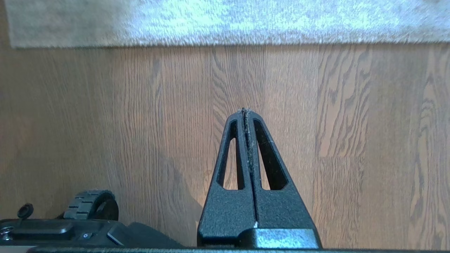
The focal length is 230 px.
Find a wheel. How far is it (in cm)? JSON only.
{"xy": [92, 205], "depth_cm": 48.5}
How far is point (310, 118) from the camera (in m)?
0.54
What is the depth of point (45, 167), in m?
0.59
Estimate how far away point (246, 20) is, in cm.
51.2
